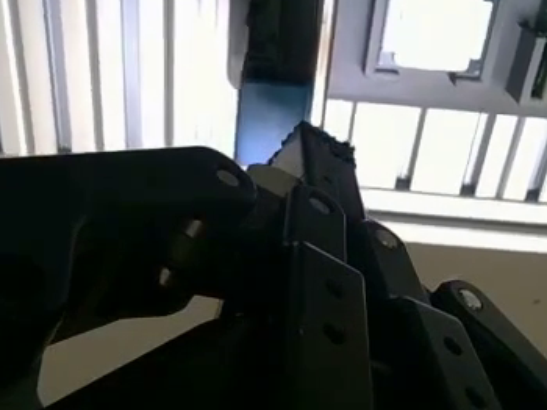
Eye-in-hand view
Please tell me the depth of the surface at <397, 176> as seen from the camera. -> 374 mm
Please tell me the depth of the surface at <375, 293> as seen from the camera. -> 109 mm
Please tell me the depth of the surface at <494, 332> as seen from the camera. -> 108 mm
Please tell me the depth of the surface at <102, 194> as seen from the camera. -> 93 mm
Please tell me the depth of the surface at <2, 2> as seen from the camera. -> 330 mm
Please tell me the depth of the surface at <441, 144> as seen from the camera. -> 359 mm
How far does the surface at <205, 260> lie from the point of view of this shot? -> 109 mm
